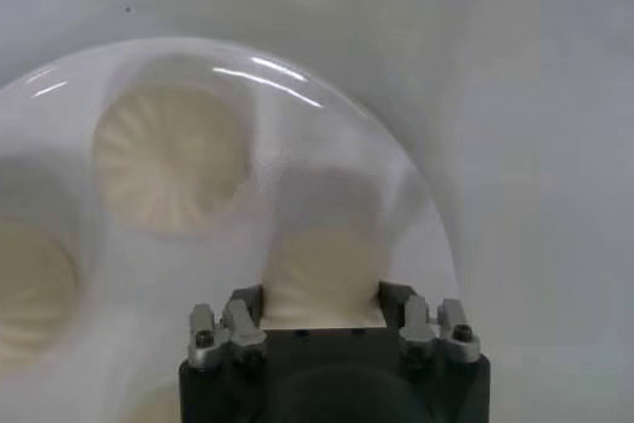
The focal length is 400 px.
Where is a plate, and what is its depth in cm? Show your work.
Location: (335, 174)
Edge pixels: (86, 51), (187, 323)
Size in pixels = √((187 − 86)² + (323 − 51)²) = 290 px
True size ≈ 16.3 cm
Depth = focal length × true size ÷ size in pixels = 400 × 16.3 ÷ 290 = 22.5 cm
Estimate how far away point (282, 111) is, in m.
0.23
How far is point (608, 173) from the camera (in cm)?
28.4
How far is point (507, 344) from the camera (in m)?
0.27
